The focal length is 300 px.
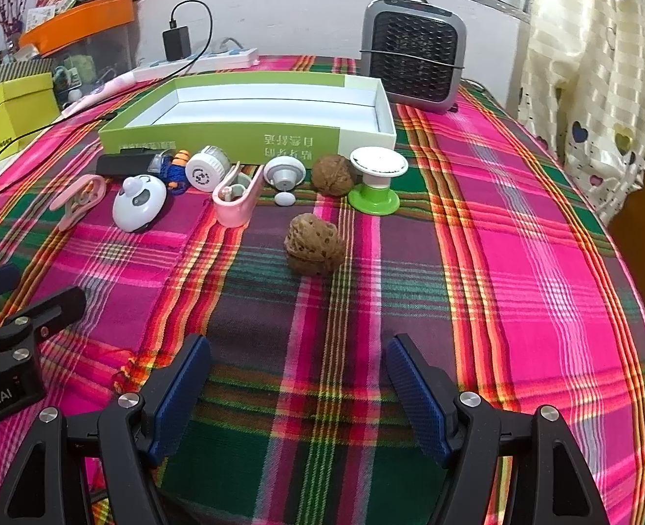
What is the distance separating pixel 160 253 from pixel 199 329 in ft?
0.184

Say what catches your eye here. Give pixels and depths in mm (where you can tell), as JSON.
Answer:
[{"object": "pink clip", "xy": [240, 200], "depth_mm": 155}, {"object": "pink stapler", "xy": [78, 200], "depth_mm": 159}, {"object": "empty green-and-white box", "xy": [249, 129], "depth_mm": 183}, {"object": "green-and-white spool", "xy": [376, 183], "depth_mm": 166}, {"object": "curtain", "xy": [601, 56]}, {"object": "grey heater", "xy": [416, 56], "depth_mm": 258}]

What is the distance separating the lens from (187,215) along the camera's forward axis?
0.560ft

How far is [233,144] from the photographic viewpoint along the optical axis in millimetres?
192

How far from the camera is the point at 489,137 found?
28.6 centimetres

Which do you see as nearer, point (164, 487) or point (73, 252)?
point (164, 487)

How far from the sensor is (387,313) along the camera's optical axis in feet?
0.443

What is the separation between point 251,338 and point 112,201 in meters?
0.156

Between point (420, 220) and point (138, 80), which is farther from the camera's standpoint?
point (138, 80)

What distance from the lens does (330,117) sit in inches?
10.50

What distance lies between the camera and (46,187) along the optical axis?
19.5 centimetres

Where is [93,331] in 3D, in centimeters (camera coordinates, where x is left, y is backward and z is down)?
(11.2, -11.4, 3.5)

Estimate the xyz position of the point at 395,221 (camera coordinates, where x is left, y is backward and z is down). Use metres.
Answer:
(-0.044, -0.175, -0.024)

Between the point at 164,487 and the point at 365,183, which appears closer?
the point at 164,487

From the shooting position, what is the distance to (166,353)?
0.371 feet

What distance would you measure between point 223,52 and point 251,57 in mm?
61

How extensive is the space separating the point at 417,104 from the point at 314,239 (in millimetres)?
269

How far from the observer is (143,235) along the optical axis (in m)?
0.158
